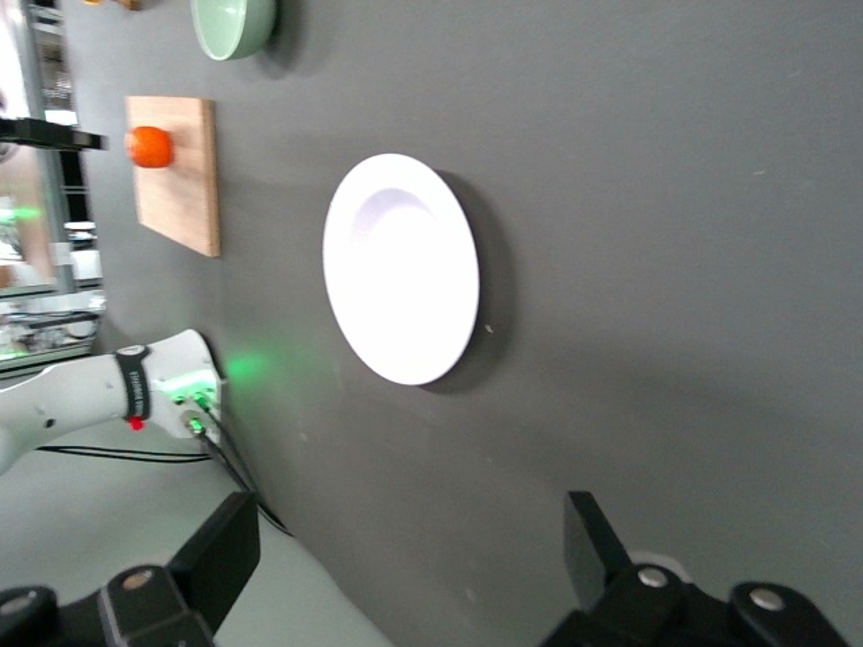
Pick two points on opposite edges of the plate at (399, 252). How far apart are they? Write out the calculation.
Actual span ≈ 21.4 cm
Opposite edges: (382, 156), (420, 383)
Span in pixels = sqrt((420 - 382)^2 + (383 - 156)^2) = 230 px
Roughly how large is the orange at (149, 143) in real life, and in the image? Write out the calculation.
Actual span ≈ 6.4 cm
Opposite edges: (149, 127), (149, 167)
Span in pixels = 167 - 127 = 40 px
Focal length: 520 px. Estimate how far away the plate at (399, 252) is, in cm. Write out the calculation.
Distance = focal length * actual span / span in pixels = 520 * 21.4 / 230 = 48.4 cm
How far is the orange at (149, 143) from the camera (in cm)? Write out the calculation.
Distance = focal length * actual span / span in pixels = 520 * 6.4 / 40 = 83.2 cm
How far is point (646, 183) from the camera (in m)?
0.350
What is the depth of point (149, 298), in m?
1.131
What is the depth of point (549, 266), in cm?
41.5
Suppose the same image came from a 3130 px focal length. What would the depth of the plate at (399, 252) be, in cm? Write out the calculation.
Distance = focal length * actual span / span in pixels = 3130 * 21.4 / 230 = 291.2 cm
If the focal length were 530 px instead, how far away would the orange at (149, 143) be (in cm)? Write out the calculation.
Distance = focal length * actual span / span in pixels = 530 * 6.4 / 40 = 84.8 cm
